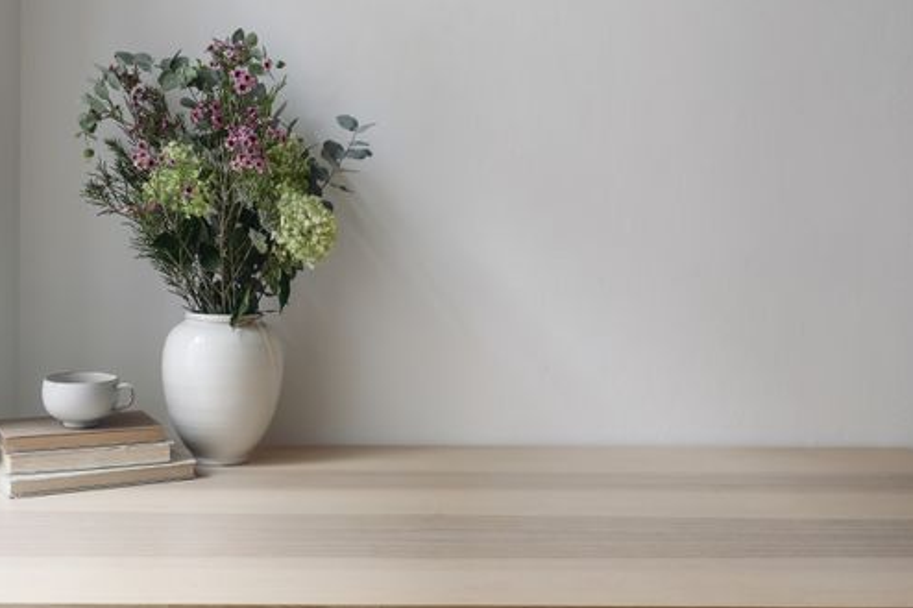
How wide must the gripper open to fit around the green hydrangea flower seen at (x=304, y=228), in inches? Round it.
4 inches

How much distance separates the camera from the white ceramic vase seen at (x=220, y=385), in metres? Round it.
2.08 metres

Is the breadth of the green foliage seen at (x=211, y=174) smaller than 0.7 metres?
yep

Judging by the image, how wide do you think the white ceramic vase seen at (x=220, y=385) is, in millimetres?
144 millimetres

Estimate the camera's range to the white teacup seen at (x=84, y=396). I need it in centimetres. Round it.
202 centimetres

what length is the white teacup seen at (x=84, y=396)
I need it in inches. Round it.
4 inches

